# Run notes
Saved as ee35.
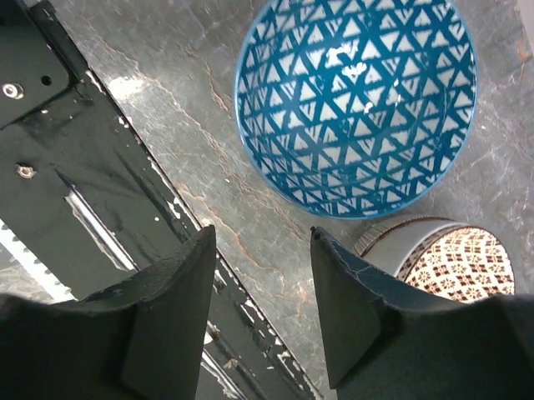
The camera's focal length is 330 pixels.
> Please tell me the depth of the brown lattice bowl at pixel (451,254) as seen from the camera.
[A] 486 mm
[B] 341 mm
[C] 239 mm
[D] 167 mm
C
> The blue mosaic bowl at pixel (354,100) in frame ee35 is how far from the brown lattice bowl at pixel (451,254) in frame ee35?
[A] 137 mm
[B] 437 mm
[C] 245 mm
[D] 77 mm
A
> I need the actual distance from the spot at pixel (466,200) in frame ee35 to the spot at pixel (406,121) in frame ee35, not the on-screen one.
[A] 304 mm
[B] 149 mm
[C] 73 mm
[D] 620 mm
B
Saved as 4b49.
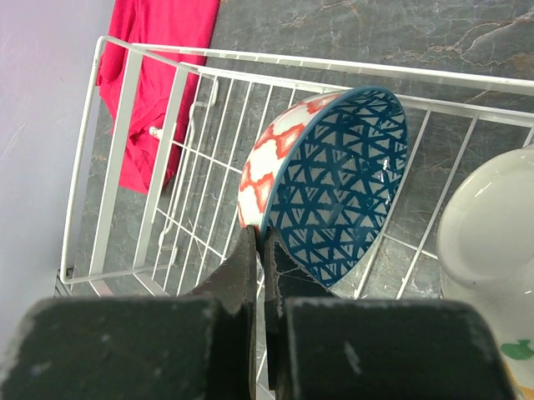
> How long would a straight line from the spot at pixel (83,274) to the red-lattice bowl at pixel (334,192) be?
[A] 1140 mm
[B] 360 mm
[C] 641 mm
C
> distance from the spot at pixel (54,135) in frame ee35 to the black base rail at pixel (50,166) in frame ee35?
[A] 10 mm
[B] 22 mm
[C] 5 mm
B
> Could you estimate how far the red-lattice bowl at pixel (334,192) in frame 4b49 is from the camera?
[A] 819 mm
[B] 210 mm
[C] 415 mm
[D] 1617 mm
B
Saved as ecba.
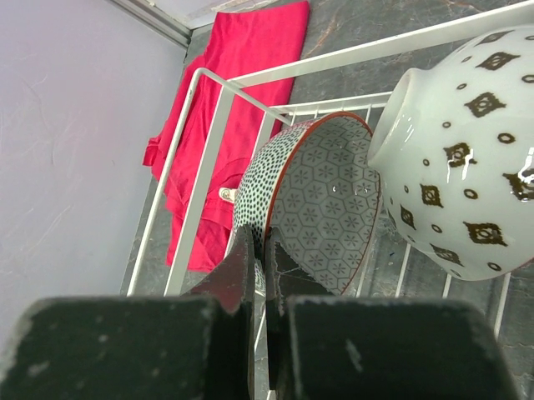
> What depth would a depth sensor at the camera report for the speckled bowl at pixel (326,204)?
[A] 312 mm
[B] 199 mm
B
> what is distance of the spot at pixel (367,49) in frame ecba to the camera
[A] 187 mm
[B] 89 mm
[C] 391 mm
A
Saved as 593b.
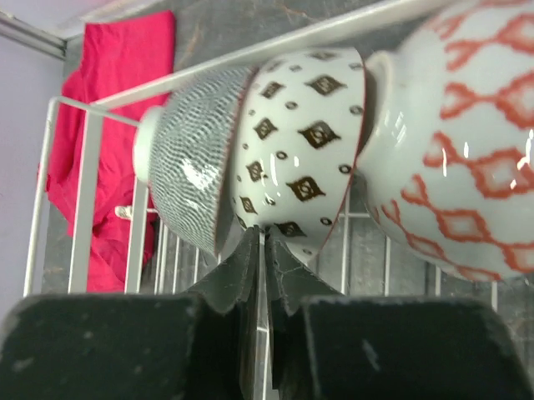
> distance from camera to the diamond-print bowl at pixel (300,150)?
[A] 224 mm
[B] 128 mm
B
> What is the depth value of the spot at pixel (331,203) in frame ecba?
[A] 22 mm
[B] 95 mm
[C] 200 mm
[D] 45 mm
C
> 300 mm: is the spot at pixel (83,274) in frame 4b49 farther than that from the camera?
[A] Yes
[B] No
A
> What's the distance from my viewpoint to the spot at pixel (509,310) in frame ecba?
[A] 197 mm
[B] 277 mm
A
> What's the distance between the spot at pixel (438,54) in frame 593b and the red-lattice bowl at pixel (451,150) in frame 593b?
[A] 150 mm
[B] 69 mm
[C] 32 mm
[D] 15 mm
C
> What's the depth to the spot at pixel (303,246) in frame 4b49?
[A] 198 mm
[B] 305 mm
A
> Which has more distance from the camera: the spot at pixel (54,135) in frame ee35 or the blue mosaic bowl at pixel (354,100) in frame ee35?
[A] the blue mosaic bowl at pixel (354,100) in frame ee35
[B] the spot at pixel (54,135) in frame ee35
B
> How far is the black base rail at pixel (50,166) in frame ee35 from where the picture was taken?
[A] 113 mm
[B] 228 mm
B
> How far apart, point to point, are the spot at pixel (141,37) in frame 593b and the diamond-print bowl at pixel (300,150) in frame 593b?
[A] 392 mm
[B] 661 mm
A
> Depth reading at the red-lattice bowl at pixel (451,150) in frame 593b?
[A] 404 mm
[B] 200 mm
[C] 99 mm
C
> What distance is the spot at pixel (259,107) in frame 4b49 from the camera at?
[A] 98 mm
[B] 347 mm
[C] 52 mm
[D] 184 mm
B
